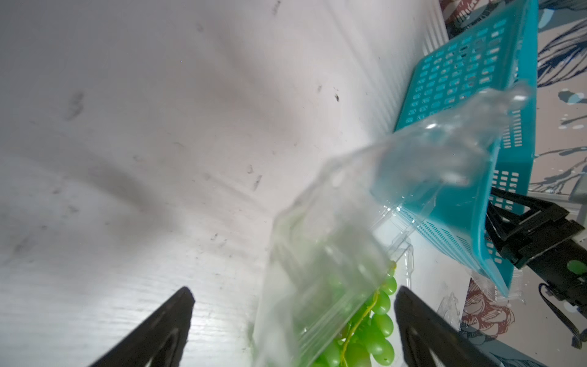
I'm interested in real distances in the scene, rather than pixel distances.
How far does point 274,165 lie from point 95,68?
0.352 feet

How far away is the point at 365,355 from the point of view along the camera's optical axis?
16.2 cm

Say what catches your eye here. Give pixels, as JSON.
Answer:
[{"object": "raised lid", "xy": [349, 222]}]

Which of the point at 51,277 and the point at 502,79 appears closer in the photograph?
the point at 51,277

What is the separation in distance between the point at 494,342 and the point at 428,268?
0.469 m

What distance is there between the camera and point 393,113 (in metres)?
0.262

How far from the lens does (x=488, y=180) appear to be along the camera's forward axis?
0.153m

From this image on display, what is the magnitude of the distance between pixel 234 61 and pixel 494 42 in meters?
0.248

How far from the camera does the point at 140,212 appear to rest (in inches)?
4.35

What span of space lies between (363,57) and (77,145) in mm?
232

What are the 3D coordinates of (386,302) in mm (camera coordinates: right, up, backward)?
(83, -102, -181)

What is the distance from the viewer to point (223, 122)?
13.2 centimetres

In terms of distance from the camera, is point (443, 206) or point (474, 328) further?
point (474, 328)

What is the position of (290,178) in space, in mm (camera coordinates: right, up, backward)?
(-1, 1, -170)

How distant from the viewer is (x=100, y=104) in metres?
0.097

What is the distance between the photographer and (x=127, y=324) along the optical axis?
112 mm

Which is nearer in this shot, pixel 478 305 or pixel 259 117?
pixel 259 117

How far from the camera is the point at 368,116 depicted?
0.228 meters
